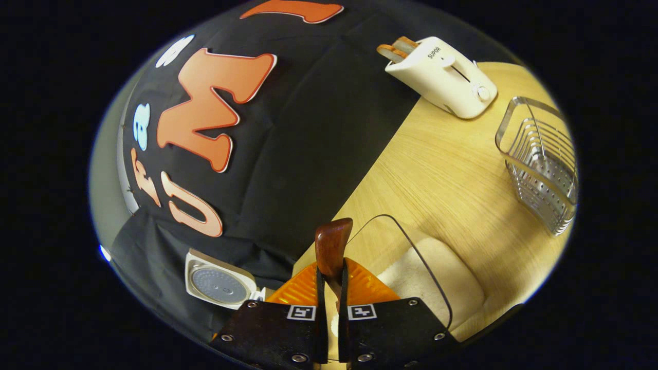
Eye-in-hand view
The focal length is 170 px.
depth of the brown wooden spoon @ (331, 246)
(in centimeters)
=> 10.7 centimeters
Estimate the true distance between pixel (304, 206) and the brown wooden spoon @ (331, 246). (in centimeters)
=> 42.0 centimeters
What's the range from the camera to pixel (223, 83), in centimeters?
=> 25.6 centimeters
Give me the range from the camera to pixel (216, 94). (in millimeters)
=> 267 millimeters
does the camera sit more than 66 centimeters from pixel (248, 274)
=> no
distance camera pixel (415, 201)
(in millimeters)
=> 265 millimeters
